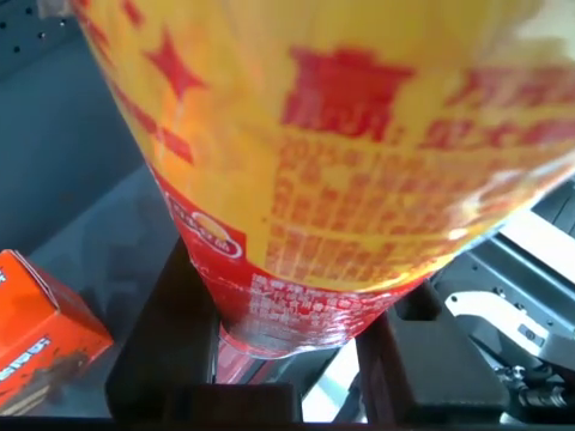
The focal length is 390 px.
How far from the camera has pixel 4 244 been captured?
0.847 feet

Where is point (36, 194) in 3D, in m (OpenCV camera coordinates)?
(-0.190, -0.016, 0.279)

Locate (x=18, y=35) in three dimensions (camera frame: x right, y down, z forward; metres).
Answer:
(-0.226, -0.152, 0.309)

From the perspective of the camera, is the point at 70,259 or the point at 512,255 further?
the point at 512,255

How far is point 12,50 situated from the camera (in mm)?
312

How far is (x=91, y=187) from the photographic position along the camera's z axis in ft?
0.961

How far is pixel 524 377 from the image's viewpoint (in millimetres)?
412

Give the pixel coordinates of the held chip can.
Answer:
(347,180)

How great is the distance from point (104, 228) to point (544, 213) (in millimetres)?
488

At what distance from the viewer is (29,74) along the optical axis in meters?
0.318

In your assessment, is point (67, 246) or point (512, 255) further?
point (512, 255)

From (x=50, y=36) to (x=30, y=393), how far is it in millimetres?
308

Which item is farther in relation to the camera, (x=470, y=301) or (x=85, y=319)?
(x=470, y=301)

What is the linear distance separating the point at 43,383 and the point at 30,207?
0.148 metres

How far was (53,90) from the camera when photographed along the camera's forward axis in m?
0.321

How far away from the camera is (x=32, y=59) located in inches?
12.96

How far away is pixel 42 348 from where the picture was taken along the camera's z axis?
158 millimetres

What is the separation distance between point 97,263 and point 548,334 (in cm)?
45.4
